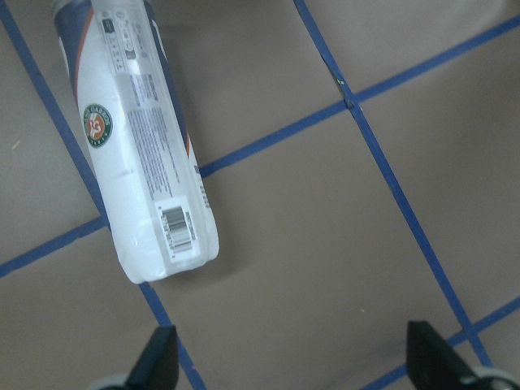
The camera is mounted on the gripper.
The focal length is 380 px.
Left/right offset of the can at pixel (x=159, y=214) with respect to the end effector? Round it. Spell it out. three inches left
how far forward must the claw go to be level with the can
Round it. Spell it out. four inches
